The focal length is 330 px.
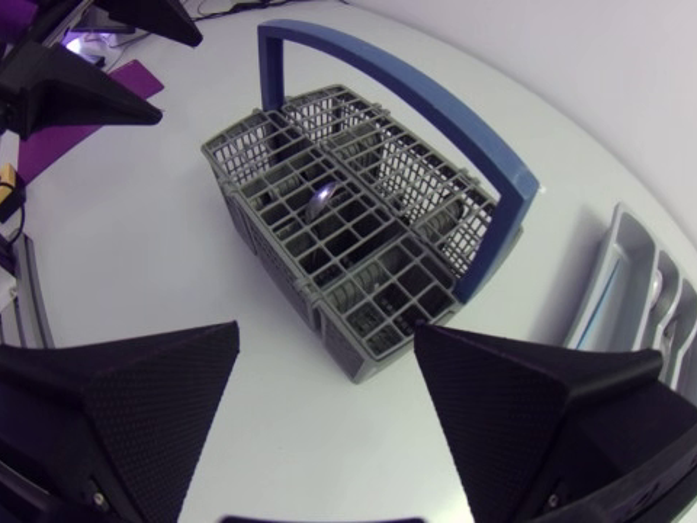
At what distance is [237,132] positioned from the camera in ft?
0.81

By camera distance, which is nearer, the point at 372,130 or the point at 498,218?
the point at 498,218

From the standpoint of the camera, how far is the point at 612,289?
0.33m

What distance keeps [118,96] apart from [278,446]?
0.897 ft

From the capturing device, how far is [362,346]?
0.17m

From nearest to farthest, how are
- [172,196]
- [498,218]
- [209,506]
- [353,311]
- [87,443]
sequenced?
[87,443]
[498,218]
[353,311]
[209,506]
[172,196]

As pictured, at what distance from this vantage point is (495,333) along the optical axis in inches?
11.87

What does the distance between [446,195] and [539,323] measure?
19.2 centimetres

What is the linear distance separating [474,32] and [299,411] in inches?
29.42

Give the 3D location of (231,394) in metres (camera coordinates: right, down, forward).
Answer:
(-0.101, 0.118, 0.262)

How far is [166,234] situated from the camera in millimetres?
335

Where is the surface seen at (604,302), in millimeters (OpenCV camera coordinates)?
(321, 56, 319)

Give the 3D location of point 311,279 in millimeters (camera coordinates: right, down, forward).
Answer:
(-21, 10, 188)

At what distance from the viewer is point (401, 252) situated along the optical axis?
202 mm

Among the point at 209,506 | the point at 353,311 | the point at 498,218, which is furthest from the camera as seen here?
the point at 209,506

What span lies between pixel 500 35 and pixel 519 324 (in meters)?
0.58

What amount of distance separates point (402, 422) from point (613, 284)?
329 mm

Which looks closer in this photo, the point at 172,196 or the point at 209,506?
the point at 209,506

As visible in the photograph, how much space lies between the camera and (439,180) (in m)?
0.23

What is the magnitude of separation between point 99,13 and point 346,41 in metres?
1.00

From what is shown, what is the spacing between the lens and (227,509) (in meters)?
0.21

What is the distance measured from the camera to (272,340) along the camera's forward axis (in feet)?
0.95

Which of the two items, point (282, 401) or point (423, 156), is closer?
point (423, 156)
